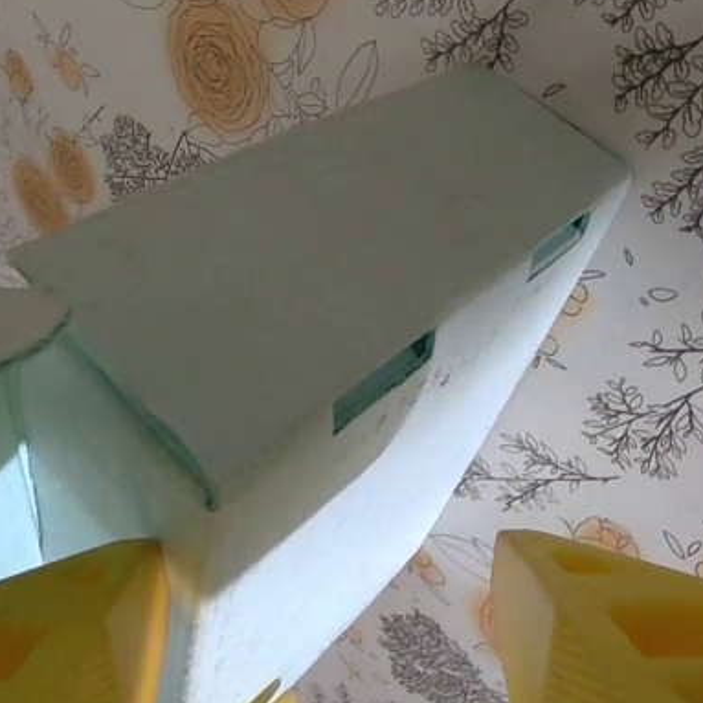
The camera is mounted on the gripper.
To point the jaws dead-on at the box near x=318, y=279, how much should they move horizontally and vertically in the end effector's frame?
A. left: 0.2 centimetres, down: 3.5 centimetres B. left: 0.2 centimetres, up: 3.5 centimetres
B. left: 0.2 centimetres, up: 3.5 centimetres
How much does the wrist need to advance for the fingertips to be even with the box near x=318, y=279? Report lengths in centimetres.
1.5 centimetres
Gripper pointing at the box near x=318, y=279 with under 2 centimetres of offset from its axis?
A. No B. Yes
A. No
